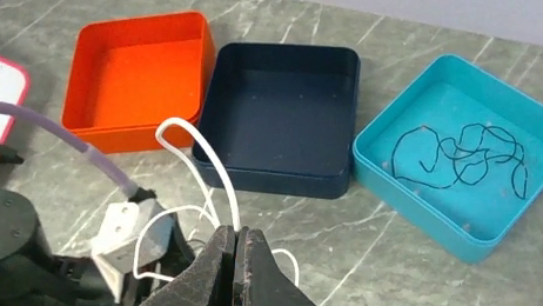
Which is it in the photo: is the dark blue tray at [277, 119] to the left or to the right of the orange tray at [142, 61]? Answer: right
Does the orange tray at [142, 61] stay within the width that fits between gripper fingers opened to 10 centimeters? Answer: No
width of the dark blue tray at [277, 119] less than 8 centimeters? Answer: No
